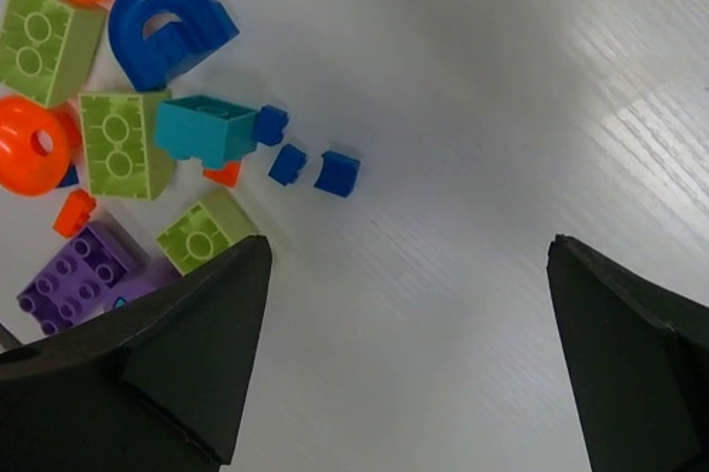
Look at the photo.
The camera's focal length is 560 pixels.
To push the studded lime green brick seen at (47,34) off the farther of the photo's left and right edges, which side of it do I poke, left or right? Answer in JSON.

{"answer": "left"}

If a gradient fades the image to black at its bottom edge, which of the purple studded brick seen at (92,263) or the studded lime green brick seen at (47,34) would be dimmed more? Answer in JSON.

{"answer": "the purple studded brick"}

